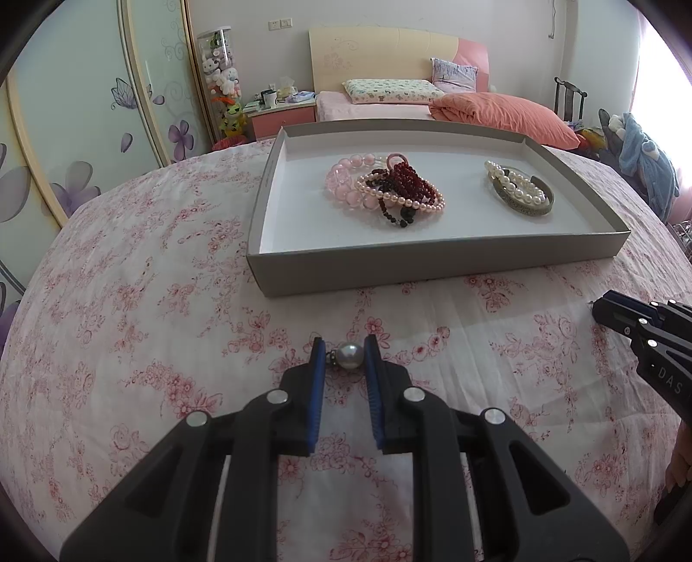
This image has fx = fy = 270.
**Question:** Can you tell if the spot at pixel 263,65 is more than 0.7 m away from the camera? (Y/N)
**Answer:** Y

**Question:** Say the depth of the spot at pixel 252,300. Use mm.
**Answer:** I'd estimate 150 mm.

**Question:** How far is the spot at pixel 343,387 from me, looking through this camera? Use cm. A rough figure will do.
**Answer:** I'd estimate 12 cm.

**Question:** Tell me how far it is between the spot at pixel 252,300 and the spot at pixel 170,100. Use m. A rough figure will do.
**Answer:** That's roughly 1.75 m.

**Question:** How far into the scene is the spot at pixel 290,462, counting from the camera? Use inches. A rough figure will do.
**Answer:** Its depth is about 4 in.

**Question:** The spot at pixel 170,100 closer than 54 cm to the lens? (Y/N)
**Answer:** N

